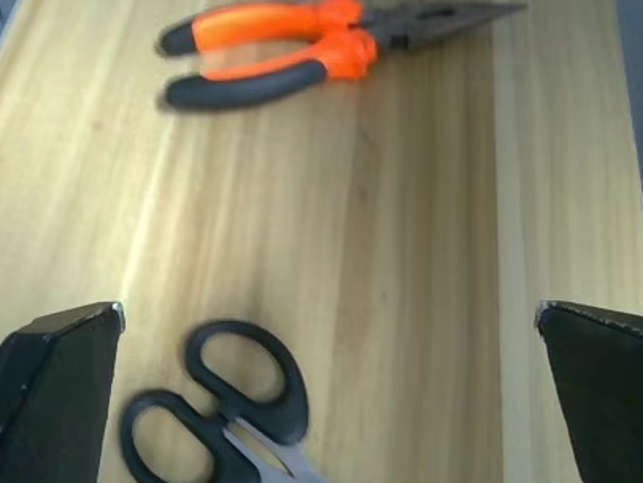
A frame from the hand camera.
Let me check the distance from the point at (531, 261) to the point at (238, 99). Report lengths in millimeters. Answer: The 3D distance between the point at (531, 261) and the point at (238, 99) comes to 135 mm.
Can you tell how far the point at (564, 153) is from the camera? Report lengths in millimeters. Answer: The distance from the camera to the point at (564, 153) is 258 mm.
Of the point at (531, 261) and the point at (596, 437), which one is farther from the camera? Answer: Comparing the point at (596, 437) with the point at (531, 261), the object at greater depth is the point at (531, 261).
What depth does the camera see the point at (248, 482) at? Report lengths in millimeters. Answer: The image puts the point at (248, 482) at a depth of 196 mm.
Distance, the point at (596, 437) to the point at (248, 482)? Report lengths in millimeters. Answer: distance from the point at (596, 437) to the point at (248, 482) is roughly 132 mm
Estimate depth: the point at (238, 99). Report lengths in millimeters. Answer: The camera sees the point at (238, 99) at a depth of 269 mm.
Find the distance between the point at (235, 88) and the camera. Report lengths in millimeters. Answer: The point at (235, 88) sits 267 mm from the camera.
